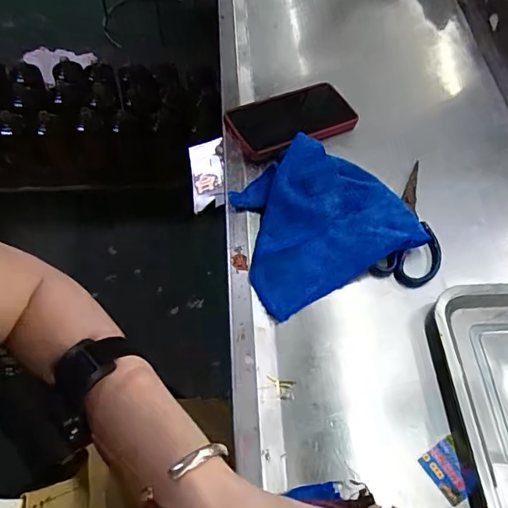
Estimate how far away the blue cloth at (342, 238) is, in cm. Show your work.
Edges: (249, 281), (400, 199)
Real size: about 19.3 cm
Size in the image = sqrt((400 - 249)^2 + (281 - 199)^2) = 172 px
Focal length: about 470 px
Depth = focal length * real size / size in the image = 470 * 19.3 / 172 = 52.7 cm
